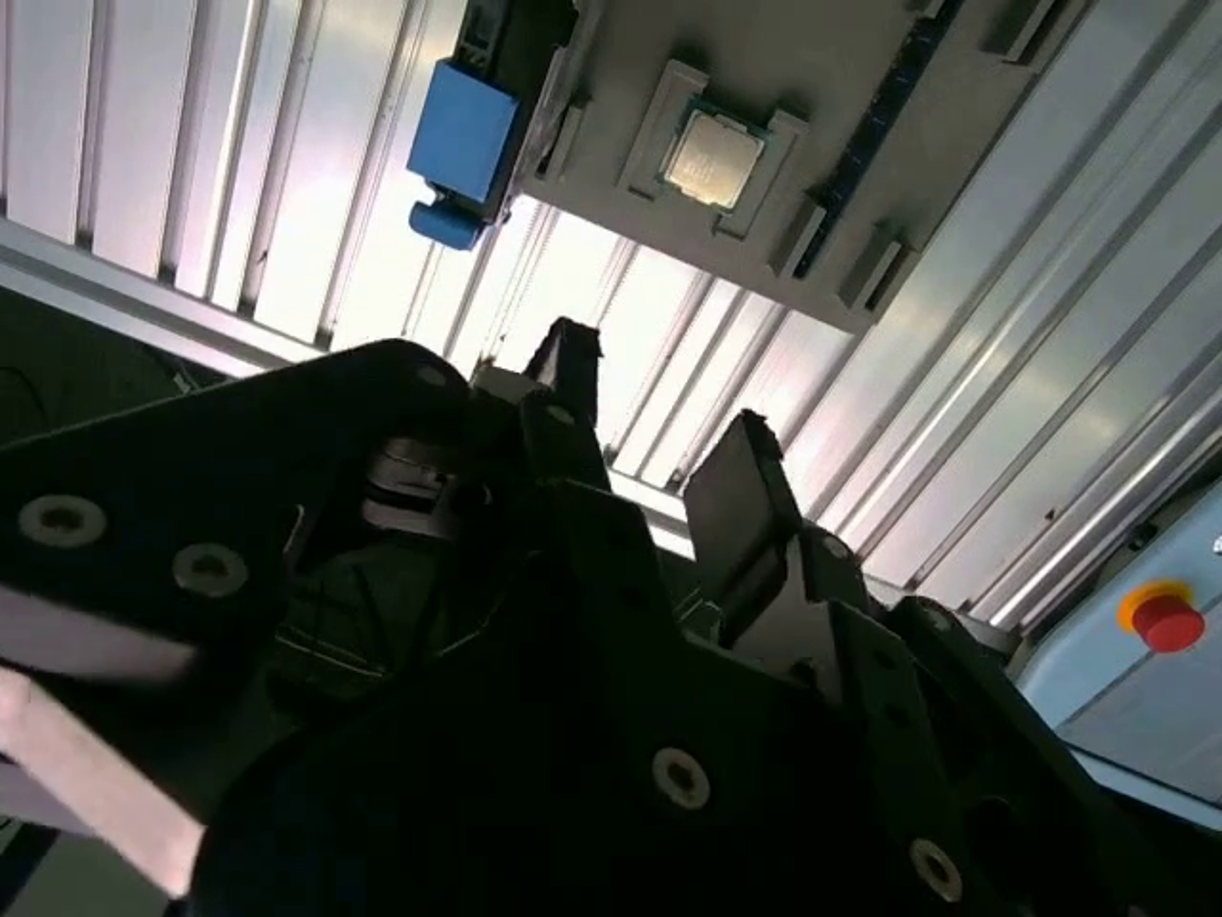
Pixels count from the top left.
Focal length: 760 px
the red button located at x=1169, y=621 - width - 3 centimeters
